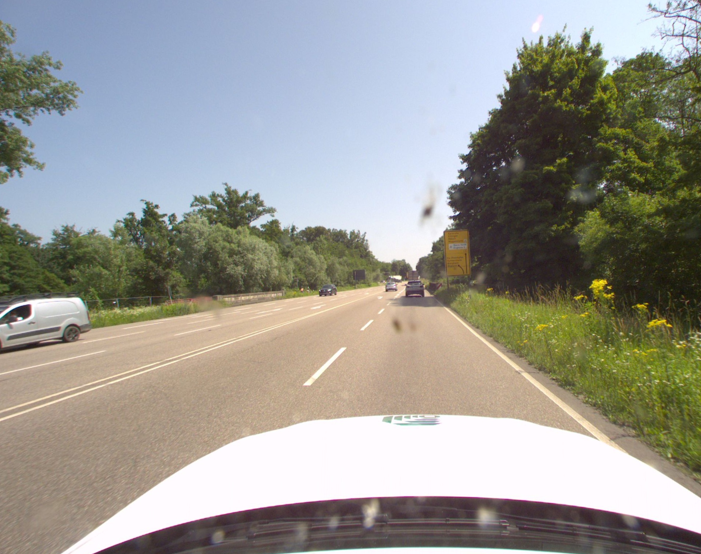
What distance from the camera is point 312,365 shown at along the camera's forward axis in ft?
22.5

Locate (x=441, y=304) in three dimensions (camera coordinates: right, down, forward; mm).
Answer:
(5863, 1731, 22005)

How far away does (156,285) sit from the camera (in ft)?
136

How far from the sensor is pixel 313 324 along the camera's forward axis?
13793mm

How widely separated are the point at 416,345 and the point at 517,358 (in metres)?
2.54

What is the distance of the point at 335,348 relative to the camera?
8.38m

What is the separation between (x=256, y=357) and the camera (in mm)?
7933

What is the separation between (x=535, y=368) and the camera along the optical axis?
18.8ft

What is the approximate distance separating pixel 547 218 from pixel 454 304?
835 centimetres

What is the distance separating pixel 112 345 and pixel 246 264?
47076 mm

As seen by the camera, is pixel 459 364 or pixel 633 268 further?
pixel 633 268

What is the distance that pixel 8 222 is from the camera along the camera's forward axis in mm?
50444

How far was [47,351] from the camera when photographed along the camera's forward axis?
1363 centimetres

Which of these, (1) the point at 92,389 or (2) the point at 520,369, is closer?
(2) the point at 520,369

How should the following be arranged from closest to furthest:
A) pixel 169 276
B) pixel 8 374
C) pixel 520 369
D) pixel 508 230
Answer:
1. pixel 520 369
2. pixel 8 374
3. pixel 508 230
4. pixel 169 276

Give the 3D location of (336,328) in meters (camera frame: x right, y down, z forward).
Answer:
(-0.35, 1.71, 12.13)

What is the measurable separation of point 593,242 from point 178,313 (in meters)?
31.1

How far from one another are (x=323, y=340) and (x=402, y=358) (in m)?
3.07

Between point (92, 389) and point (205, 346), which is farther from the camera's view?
point (205, 346)

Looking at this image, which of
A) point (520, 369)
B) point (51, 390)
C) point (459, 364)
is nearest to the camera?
point (520, 369)

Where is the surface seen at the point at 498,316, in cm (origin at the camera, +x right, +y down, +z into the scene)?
(502, 131, 1131)

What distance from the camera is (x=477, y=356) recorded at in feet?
22.9

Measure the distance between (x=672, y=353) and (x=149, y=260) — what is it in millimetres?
43623
